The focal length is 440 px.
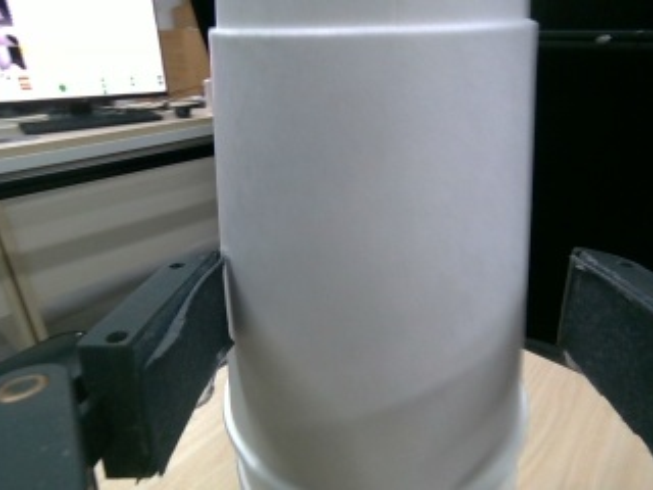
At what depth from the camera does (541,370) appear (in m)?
0.53

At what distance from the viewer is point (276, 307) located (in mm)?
85

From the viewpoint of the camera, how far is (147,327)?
0.07 metres

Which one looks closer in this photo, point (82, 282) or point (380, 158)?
point (380, 158)

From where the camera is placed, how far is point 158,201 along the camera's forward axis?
1.64 metres

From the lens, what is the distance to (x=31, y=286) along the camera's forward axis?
1.40m

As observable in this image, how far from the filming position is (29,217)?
134.6 centimetres

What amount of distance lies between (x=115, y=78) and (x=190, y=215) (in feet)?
1.79

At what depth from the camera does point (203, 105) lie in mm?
1794

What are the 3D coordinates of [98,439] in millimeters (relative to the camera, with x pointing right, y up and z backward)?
(-34, -29, -67)

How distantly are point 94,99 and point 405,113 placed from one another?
180.8 centimetres

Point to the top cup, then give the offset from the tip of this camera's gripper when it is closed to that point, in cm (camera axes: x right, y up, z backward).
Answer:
(374, 235), offset (-0.8, 0.8, 3.8)

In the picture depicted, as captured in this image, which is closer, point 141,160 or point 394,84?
point 394,84

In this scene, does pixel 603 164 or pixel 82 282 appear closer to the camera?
pixel 603 164

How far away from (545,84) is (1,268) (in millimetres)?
1563

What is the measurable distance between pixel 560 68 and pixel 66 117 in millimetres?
1542

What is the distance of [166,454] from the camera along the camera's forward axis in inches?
2.90

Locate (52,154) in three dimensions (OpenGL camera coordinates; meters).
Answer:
(-0.720, 0.239, -1.192)
